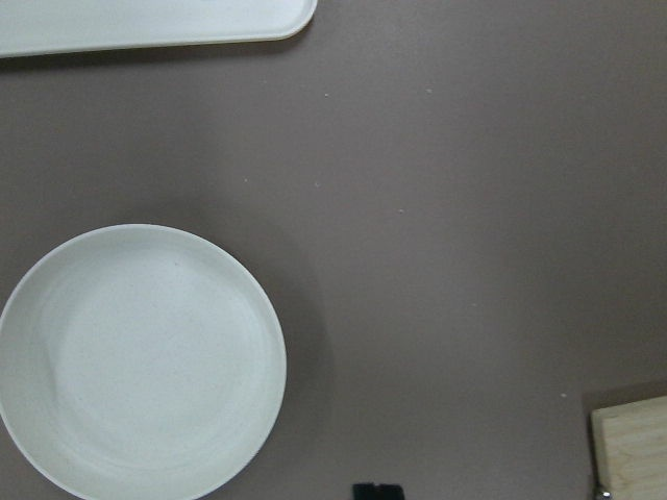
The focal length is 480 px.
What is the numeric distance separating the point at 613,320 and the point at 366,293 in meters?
0.20

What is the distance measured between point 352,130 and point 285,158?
0.06 m

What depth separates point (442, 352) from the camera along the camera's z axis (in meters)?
0.37

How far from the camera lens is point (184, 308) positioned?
13.99 inches

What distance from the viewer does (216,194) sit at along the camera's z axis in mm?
360

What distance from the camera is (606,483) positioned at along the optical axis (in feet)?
1.22

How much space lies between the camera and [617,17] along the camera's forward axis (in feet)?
1.25

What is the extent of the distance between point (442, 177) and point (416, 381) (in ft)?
0.52

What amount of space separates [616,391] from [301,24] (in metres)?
0.38

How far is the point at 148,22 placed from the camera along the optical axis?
0.35 metres

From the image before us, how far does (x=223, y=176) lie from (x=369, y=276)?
0.13 metres

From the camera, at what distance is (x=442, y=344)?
37.4 centimetres

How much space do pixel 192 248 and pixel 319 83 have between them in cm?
15.5

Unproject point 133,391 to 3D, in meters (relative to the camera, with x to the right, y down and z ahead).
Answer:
(-0.147, 0.105, 0.353)

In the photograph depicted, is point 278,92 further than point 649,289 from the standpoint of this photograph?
No

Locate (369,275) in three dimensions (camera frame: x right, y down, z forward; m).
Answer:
(0.027, 0.021, 0.369)

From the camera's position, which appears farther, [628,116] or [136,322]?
[628,116]

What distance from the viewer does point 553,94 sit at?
1.239 feet

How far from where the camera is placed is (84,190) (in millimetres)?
353

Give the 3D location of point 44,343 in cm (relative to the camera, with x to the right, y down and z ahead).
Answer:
(-20.7, 6.8, 34.2)
